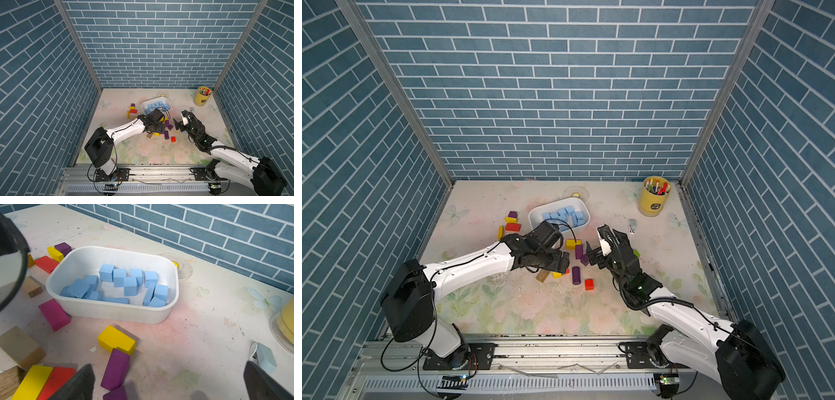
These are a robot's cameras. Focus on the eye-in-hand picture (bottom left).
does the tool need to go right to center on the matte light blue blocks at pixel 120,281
No
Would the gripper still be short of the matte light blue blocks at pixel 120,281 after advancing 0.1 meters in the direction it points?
Yes
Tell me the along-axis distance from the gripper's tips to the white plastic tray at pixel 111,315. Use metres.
The white plastic tray at pixel 111,315 lies ahead of the gripper tips, along the gripper axis, by 0.178 meters.
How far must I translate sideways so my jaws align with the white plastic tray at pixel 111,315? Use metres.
To line the gripper up with the white plastic tray at pixel 111,315, it needs to move 0.110 meters to the left.
